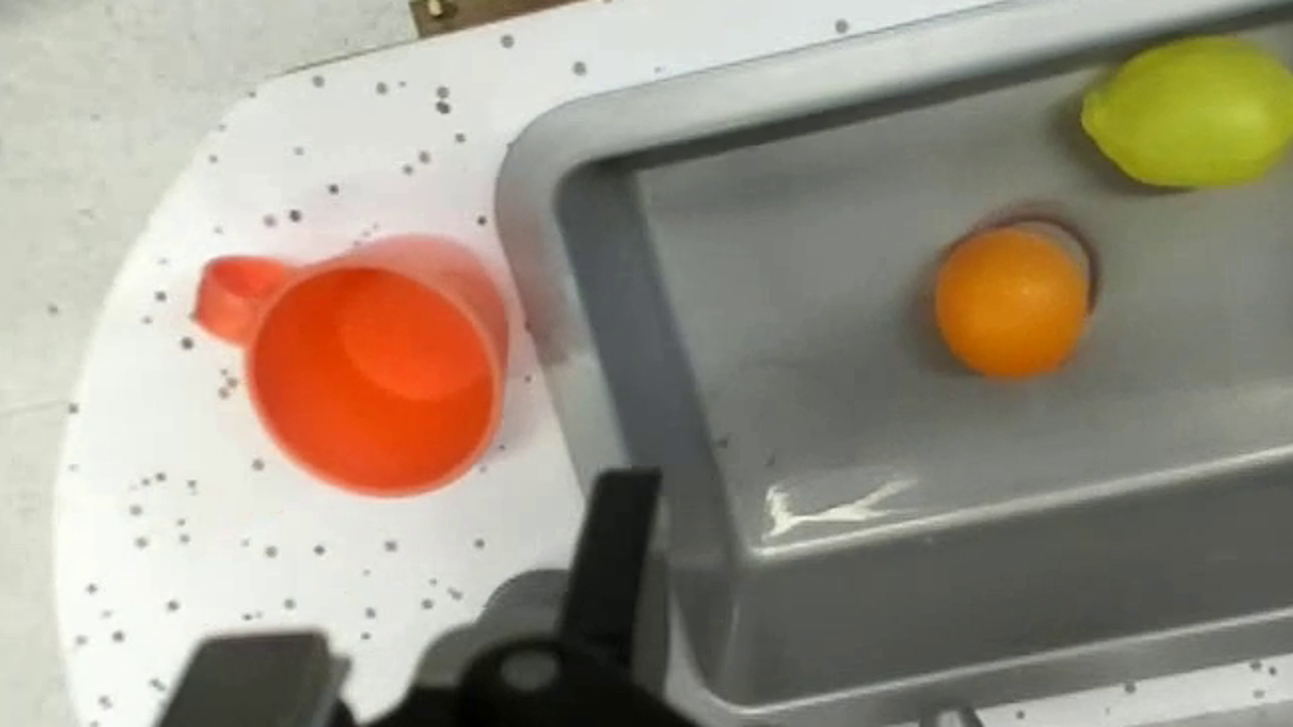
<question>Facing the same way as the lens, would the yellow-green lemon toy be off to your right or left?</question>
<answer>right</answer>
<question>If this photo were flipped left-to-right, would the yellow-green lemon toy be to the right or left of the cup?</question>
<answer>left</answer>
